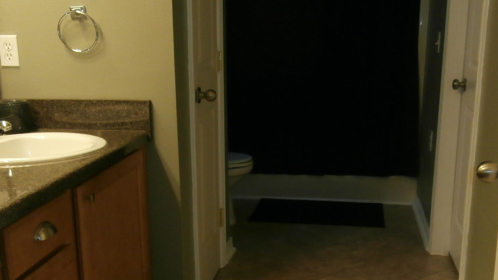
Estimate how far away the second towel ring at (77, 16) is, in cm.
227.9
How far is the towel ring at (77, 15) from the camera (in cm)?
227.9
